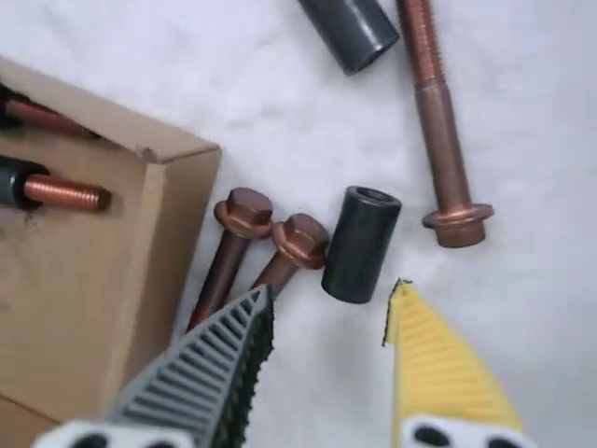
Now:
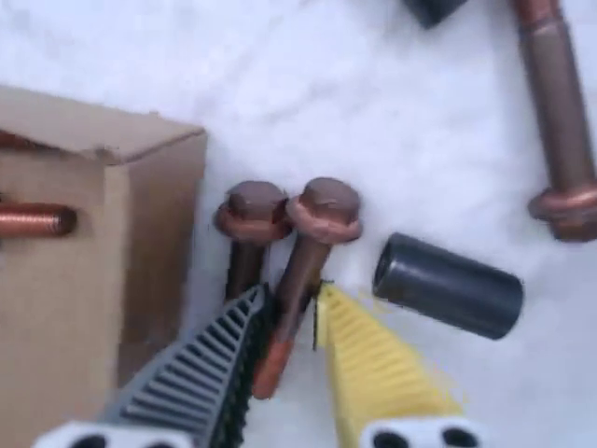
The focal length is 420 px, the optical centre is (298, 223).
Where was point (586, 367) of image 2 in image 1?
[527, 400]
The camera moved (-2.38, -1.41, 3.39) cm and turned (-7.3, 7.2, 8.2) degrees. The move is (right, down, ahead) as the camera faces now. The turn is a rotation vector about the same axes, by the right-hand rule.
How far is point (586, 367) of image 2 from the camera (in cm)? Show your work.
Match in image 1: (527, 400)
Lens distortion: small
With the camera's turn undone = (527, 400) rotated by (7.3, -7.2, -8.2) degrees = (472, 305)
Parallax in x = 472 - 586 = -114 px
Pixels from centre = 472 - 298 = 174 px
Depth = (focal length * move right - pixels from centre * move ahead) / parallax = (420 * (-2.38) - 174 * 3.39) / (-114) = (-999.6 - 589.86) / (-114) = -1589.46 / (-114) = 13.9 cm
